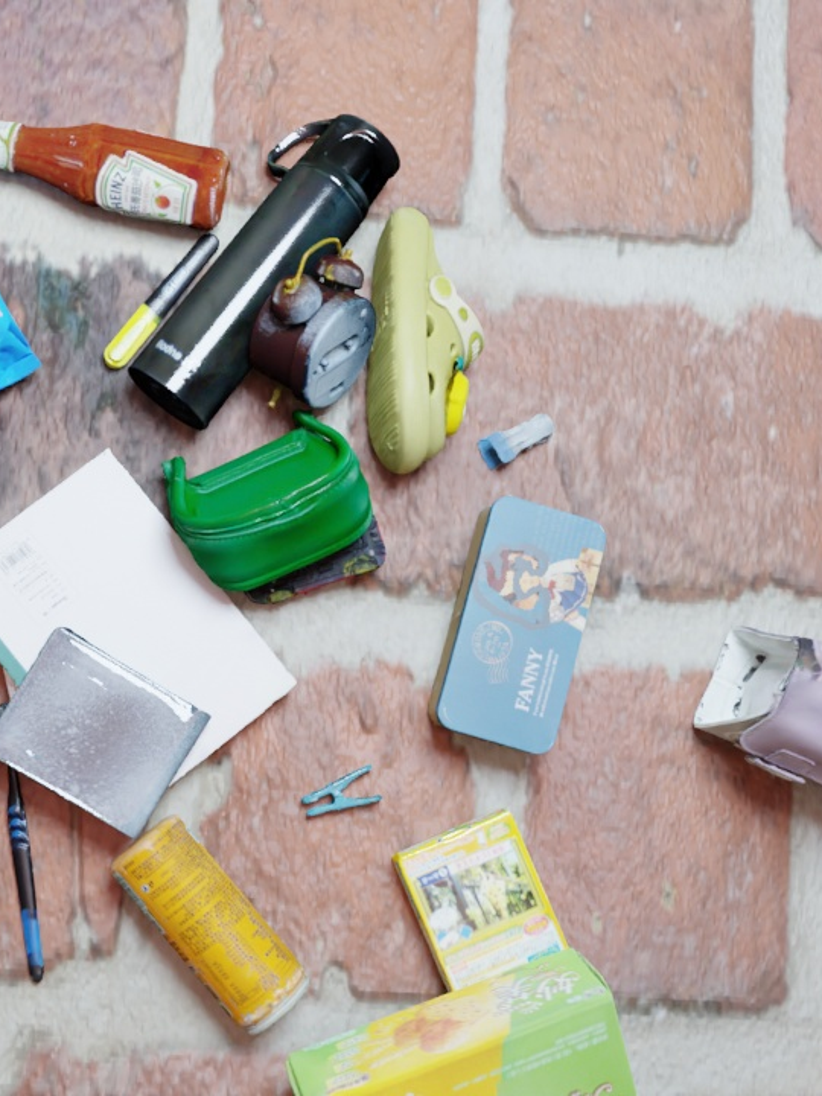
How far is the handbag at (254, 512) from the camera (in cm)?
95.0
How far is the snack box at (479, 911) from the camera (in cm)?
96.1
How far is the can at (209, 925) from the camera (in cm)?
92.9
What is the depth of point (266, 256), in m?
0.959
